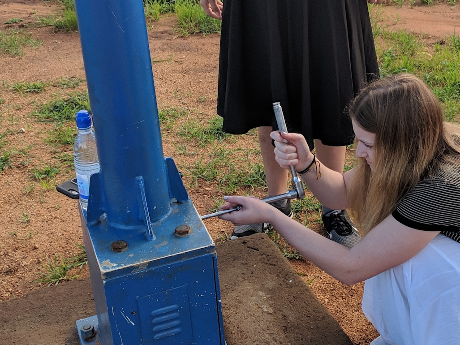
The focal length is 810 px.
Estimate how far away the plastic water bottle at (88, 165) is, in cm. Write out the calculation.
Edges: (75, 115), (87, 203)
Real span ~ 25.8 cm
Apparent span = sqrt((87 - 75)**2 + (203 - 115)**2) = 89 px
Distance from the camera = focal length * real span / apparent span = 810 * 25.8 / 89 = 234.8 cm
